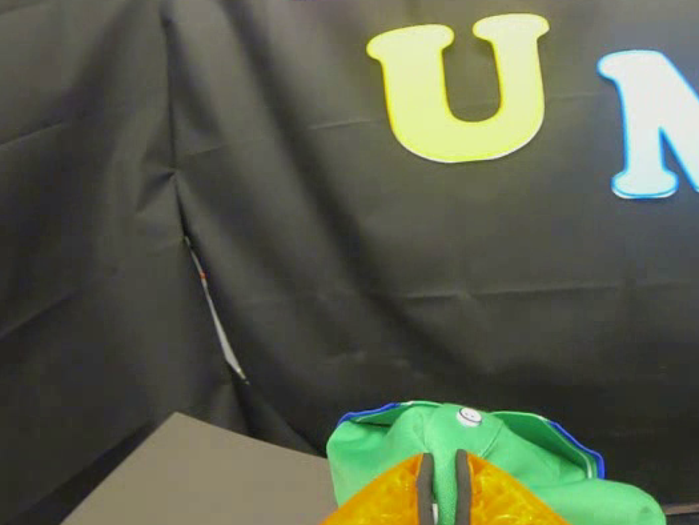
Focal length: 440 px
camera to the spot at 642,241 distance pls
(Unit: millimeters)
~624 mm

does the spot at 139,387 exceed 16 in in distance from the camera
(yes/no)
yes

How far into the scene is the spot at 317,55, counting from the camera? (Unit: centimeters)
~76.8 cm

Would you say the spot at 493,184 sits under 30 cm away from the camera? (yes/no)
no

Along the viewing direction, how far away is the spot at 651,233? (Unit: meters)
~0.611 m

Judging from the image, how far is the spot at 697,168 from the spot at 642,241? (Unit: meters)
~0.181 m

